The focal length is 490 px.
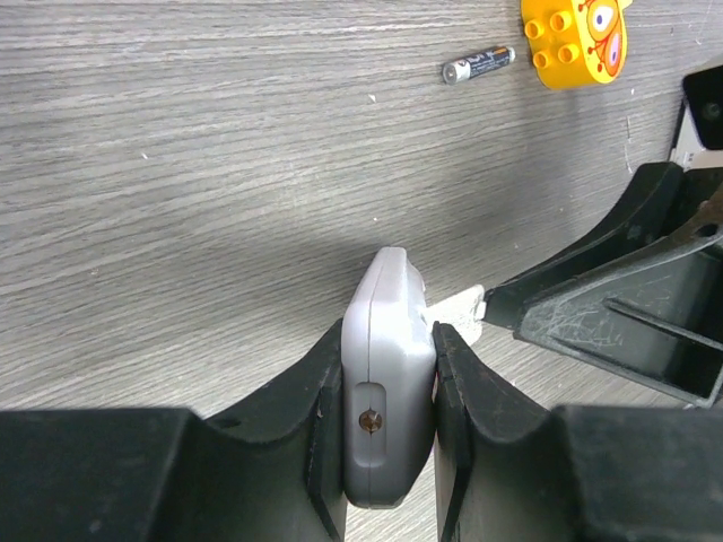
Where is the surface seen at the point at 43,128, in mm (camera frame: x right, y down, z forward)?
(-97, -44, 157)

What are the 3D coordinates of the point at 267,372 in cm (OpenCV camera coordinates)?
(-3.9, 4.3, 20.9)

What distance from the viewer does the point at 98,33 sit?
0.160 meters

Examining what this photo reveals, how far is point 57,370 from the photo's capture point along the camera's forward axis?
0.554ft

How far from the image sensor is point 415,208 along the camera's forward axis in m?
0.235

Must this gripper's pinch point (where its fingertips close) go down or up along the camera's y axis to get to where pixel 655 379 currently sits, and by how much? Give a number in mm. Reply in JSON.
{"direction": "down", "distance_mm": 23}

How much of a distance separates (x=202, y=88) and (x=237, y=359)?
0.340 ft

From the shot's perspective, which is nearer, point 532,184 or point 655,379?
point 655,379

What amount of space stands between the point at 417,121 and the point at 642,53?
0.200 metres

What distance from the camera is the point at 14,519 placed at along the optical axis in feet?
0.105

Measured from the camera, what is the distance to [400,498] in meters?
0.105

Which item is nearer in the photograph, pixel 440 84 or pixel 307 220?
pixel 307 220

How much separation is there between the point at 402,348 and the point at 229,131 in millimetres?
122

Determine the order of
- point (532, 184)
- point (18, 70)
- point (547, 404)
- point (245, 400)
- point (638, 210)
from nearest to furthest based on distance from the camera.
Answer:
point (245, 400), point (18, 70), point (638, 210), point (532, 184), point (547, 404)

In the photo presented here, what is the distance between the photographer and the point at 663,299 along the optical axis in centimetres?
18.0

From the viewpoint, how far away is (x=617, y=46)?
0.247m

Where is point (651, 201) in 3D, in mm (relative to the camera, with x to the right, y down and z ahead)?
(133, -32, 213)

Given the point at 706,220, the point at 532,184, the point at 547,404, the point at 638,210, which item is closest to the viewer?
the point at 706,220

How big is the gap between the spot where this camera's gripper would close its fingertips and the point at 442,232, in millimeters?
110

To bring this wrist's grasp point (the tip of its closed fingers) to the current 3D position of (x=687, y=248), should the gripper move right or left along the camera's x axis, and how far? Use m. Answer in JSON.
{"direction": "right", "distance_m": 0.111}

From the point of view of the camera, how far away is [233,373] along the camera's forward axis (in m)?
0.201

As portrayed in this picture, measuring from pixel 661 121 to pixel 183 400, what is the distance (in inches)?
14.17

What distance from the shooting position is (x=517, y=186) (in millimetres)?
270

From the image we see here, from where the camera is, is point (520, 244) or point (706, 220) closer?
point (706, 220)

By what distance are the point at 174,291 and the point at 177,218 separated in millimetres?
27

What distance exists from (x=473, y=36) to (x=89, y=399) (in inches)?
8.98

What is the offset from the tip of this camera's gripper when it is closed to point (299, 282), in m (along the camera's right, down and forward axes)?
(-0.034, -0.014, 0.061)
